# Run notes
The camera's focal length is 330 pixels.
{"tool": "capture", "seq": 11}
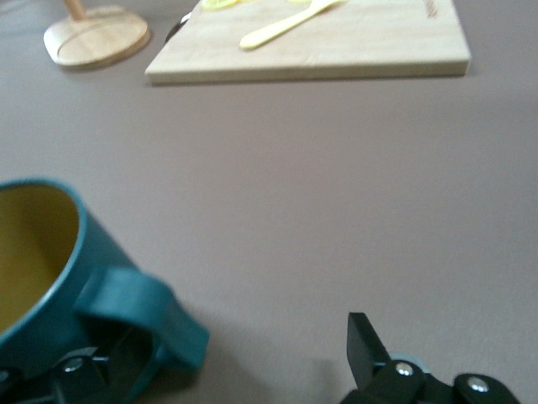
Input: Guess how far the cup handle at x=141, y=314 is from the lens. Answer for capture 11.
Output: approx. 113 millimetres
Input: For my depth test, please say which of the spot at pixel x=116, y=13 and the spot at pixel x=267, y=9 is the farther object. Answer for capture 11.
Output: the spot at pixel x=116, y=13
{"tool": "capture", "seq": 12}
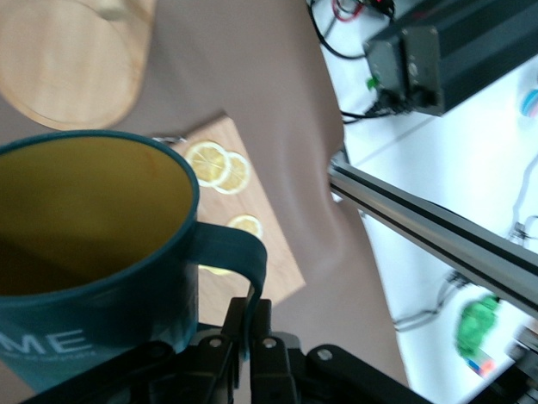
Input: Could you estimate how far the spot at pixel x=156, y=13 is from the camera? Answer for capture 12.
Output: approx. 363 millimetres
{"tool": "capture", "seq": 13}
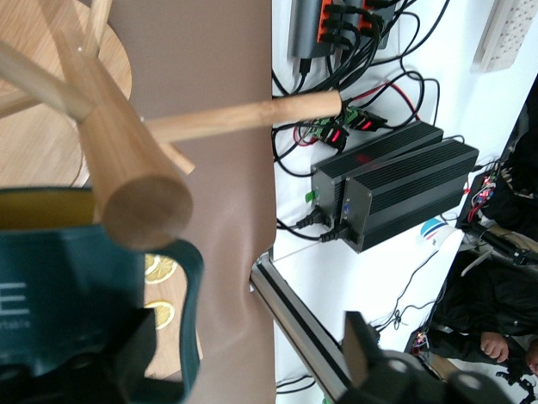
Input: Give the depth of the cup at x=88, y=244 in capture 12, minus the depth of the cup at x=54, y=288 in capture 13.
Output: 57 millimetres
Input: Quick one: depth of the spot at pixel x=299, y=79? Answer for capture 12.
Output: approx. 459 millimetres
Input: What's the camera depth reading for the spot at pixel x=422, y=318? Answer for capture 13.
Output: approx. 1230 millimetres
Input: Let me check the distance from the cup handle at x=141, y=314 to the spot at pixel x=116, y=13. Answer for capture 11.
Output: approx. 572 millimetres
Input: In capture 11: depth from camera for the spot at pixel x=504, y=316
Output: approx. 169 millimetres
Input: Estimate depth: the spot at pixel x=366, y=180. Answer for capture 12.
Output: approx. 479 millimetres
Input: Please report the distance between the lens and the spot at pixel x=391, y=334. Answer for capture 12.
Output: approx. 823 millimetres
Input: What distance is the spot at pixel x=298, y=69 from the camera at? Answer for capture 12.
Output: approx. 454 millimetres
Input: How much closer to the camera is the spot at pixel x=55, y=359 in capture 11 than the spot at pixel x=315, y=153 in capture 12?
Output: 396 millimetres
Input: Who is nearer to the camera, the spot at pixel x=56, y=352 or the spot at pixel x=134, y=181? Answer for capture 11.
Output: the spot at pixel x=56, y=352
